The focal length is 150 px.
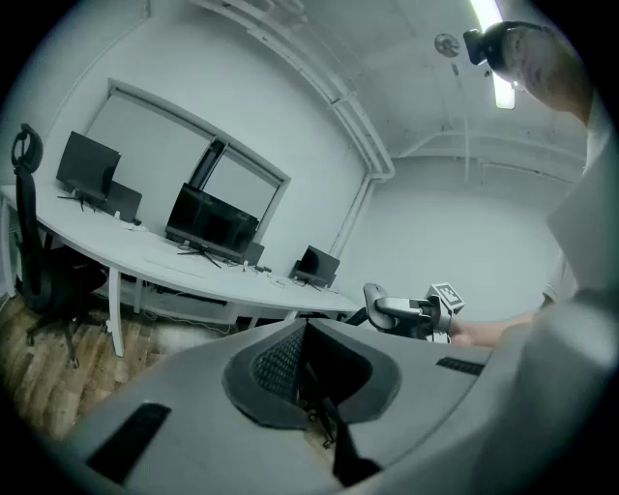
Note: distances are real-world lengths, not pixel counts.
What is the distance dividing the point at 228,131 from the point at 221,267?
1115 mm

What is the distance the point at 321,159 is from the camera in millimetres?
1562

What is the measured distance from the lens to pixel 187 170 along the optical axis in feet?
3.141

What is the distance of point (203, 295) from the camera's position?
2.149 ft

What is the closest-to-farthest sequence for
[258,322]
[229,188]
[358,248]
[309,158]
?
[229,188] → [309,158] → [258,322] → [358,248]

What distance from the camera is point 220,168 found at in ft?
3.785

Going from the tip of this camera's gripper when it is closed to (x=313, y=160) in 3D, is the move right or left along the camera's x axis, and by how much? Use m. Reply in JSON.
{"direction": "right", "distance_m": 0.071}

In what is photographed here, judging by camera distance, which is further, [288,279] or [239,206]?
[288,279]

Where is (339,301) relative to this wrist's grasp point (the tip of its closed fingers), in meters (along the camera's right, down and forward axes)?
(0.395, 0.605, 1.591)

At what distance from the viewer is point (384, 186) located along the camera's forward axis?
2.089 metres

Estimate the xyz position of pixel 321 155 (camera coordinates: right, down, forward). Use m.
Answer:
(0.173, -1.086, 1.551)

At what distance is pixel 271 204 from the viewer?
1.540 m

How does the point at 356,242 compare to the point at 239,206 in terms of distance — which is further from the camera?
the point at 356,242

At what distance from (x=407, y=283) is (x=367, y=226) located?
0.993m

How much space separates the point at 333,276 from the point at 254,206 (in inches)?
50.91

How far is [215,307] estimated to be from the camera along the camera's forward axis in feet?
4.438

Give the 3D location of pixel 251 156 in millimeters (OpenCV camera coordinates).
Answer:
(-523, -871, 1217)

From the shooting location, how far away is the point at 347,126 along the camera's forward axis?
1448 millimetres

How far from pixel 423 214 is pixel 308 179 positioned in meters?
1.516

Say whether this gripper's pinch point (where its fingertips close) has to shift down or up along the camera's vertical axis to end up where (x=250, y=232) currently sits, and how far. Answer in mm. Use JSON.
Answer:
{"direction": "up", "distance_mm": 167}

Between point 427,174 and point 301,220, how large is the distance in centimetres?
195.2

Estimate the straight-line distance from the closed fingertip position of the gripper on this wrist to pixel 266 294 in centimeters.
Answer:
95.5

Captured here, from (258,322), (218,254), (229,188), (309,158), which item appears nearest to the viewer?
(218,254)

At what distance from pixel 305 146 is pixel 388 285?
6.198 ft

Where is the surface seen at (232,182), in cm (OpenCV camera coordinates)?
(-71.7, -63.1, 126.1)

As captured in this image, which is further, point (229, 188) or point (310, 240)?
point (310, 240)

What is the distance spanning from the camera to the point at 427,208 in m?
1.543
